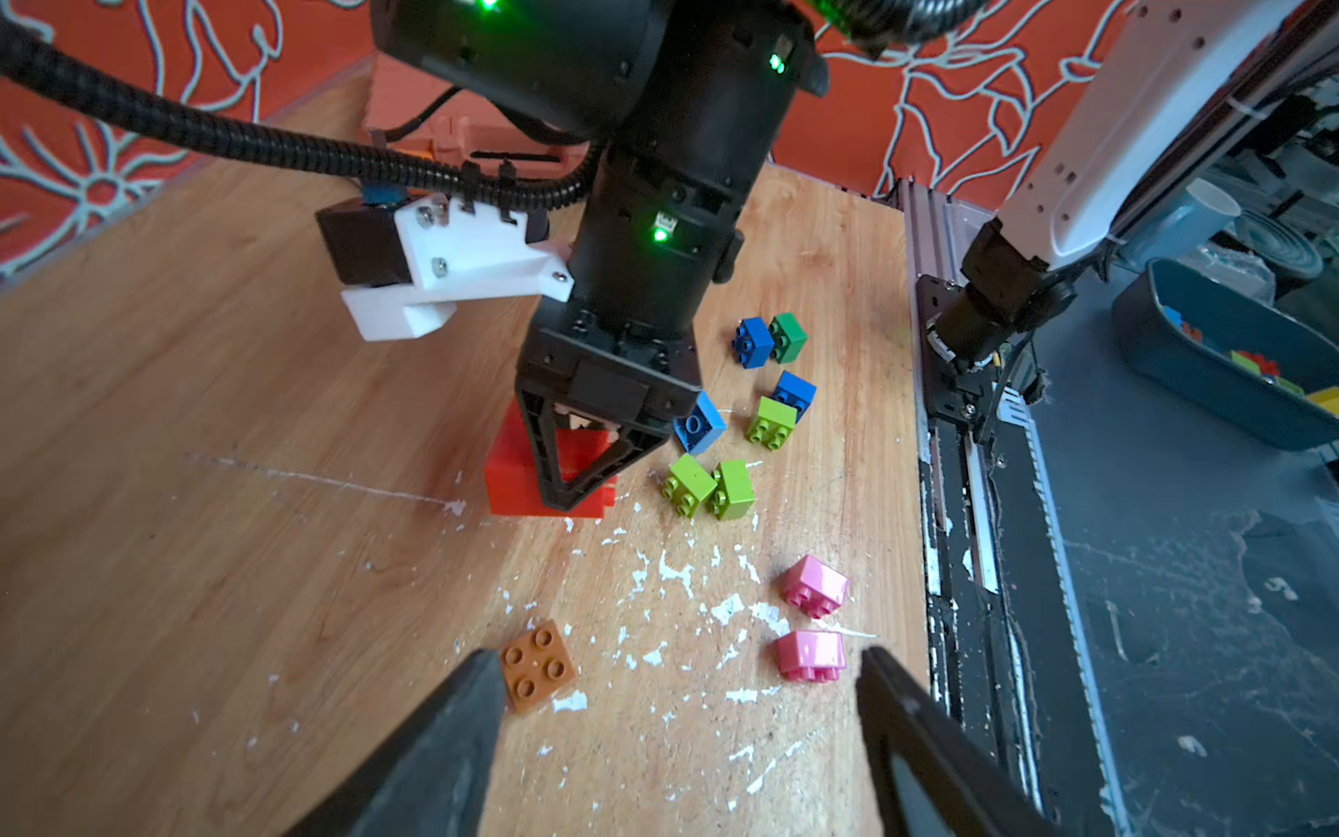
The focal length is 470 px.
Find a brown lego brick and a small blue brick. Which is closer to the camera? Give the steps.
Brown lego brick: at (537, 658), depth ~ 26.6 cm
Small blue brick: at (694, 437), depth ~ 37.2 cm
Compare the depths: 26.6 < 37.2
Closer: brown lego brick
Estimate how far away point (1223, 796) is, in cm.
31.5
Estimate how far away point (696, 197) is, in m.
0.156
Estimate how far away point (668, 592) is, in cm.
31.9
